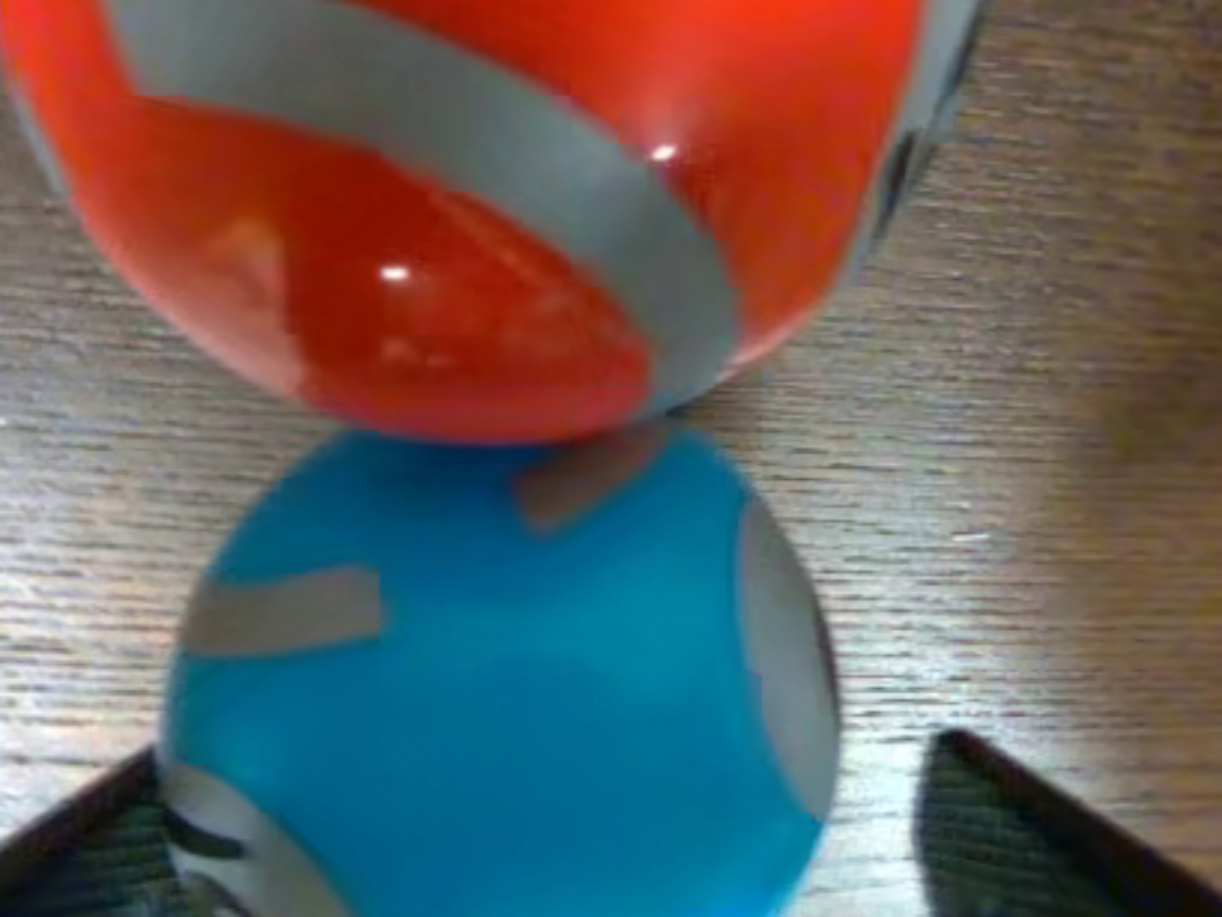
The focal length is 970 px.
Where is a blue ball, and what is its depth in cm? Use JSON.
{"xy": [500, 739], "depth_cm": 6.6}
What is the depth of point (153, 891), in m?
0.082
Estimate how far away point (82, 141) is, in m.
0.051
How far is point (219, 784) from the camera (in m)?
0.067
